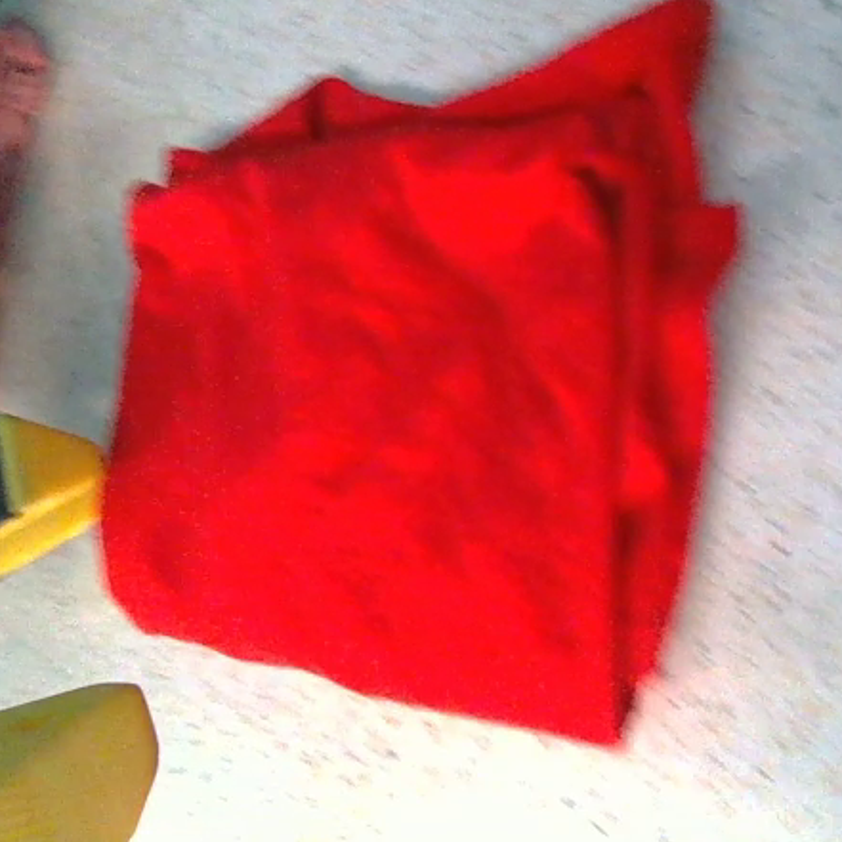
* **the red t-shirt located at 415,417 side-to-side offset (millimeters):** 32 left
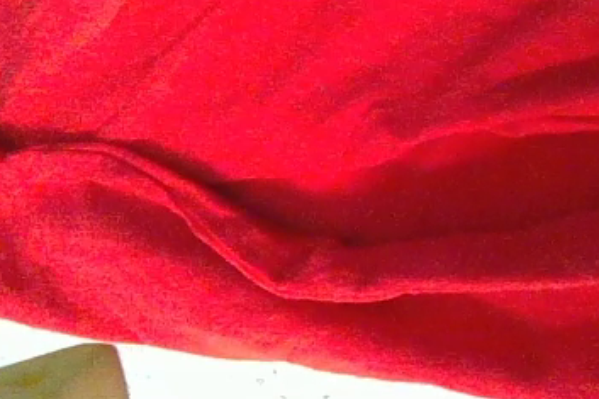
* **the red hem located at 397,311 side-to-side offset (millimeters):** 2 right
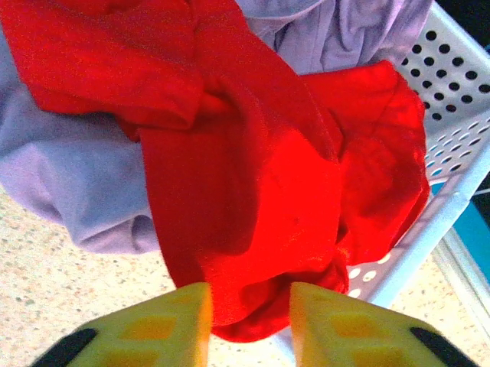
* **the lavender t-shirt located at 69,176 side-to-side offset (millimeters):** 64 left
